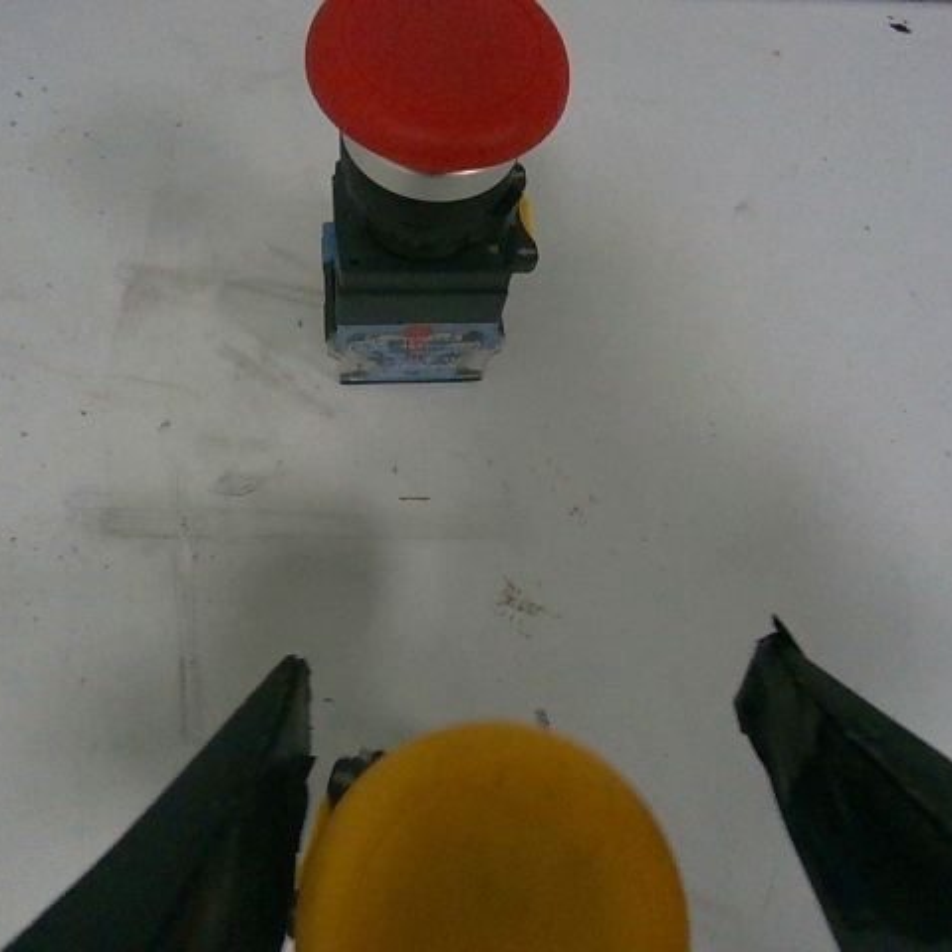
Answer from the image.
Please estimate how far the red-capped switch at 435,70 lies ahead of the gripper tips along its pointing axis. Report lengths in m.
0.050 m.
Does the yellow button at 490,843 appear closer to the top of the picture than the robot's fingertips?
No.
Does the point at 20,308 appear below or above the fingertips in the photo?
Above.
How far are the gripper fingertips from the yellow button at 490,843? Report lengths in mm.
30 mm.
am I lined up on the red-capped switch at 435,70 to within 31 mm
No.
